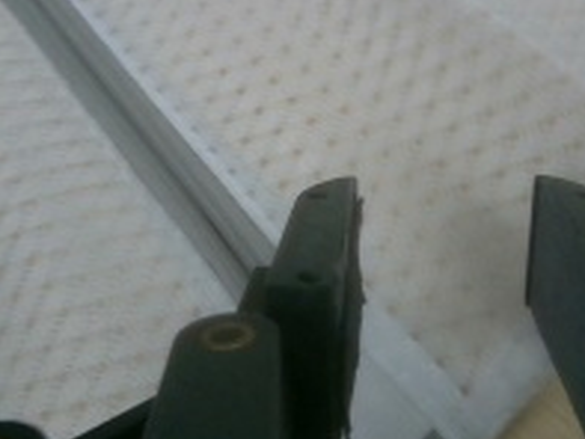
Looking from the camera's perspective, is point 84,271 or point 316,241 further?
point 84,271

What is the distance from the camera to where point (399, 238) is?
0.479ft

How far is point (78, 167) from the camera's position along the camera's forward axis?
17.4cm

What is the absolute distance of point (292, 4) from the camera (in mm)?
178

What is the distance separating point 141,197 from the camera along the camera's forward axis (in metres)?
0.169

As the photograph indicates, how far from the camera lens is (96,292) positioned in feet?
0.515

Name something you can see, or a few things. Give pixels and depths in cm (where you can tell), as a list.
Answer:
- zipper [96, 84]: 18.5 cm
- mesh [426, 54]

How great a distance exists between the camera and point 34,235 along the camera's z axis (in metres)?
0.167

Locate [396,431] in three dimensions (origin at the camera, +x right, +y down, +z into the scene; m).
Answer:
(0.020, 0.041, 0.125)

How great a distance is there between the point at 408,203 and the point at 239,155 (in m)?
0.046

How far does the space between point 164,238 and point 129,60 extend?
56 millimetres

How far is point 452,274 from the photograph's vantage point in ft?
0.454

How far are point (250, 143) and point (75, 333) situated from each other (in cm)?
6.0

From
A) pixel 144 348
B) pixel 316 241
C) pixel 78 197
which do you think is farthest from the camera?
pixel 78 197

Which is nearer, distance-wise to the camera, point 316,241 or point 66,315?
point 316,241

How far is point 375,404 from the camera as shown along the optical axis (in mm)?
129

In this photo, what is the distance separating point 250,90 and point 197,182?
2.8 cm

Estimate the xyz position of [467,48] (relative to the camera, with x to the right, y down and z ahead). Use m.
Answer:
(0.045, -0.044, 0.160)
